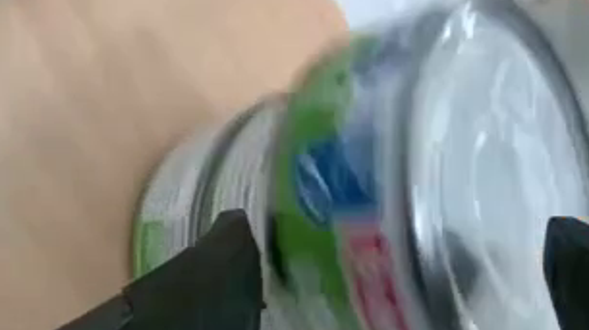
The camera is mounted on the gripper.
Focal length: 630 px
[request] Given the spot at pixel column 140, row 157 and the spot at pixel column 406, row 327, return the one farther from the camera.
[reply] the spot at pixel column 140, row 157
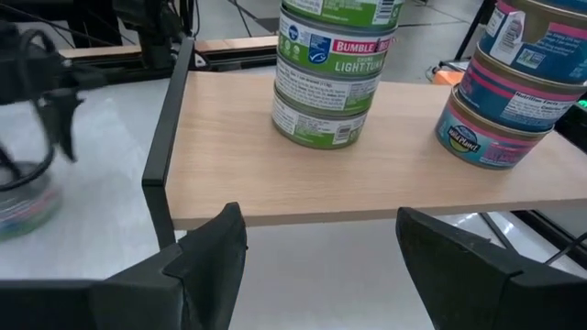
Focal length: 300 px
[request] Given the spot at pixel column 137, row 80 and the spot at pixel column 371, row 38, return the one farther from the camera.
[reply] the spot at pixel column 137, row 80
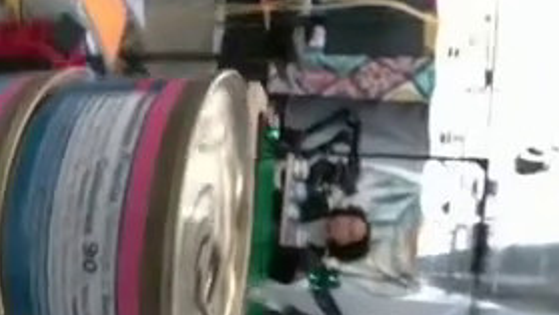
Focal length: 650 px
[request] Given the spot at pixel column 413, row 27 and the spot at pixel column 491, row 177, return the one farther from the camera.
[reply] the spot at pixel column 491, row 177
